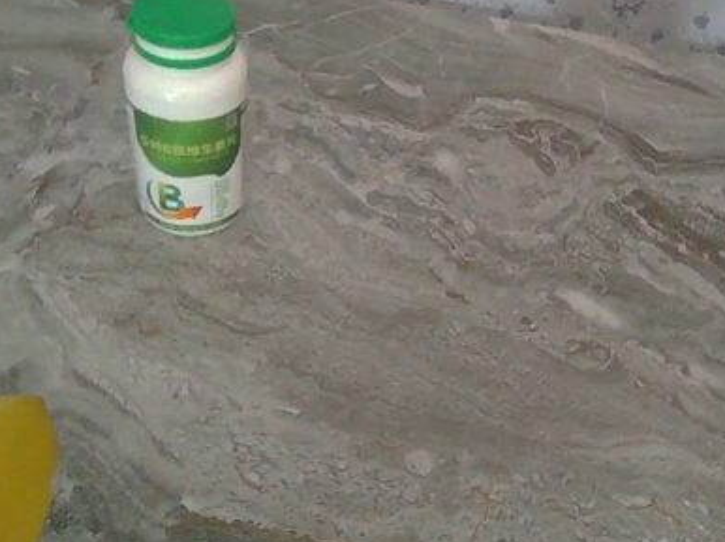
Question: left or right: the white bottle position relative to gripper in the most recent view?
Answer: Left

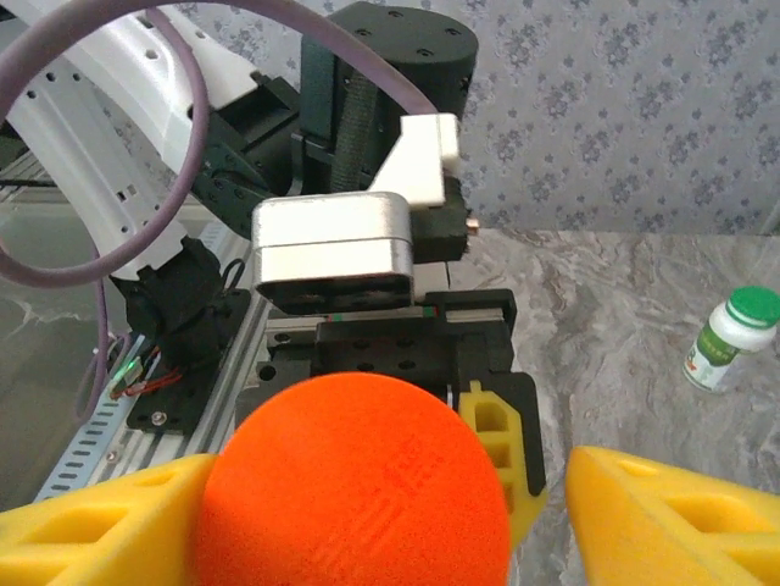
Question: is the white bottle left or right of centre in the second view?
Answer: Right

